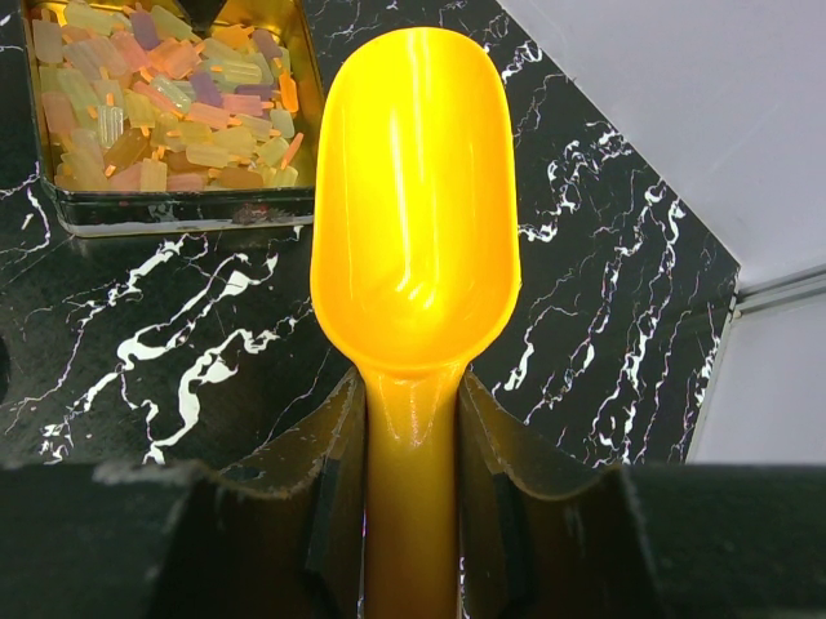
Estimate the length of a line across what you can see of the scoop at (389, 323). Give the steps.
Physical span ~ 4.9 cm
Edges: (320, 323), (505, 323)
Apparent span = 505 - 320 = 185 px
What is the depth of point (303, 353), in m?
0.354
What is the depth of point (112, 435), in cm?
29.0
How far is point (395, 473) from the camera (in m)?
0.123
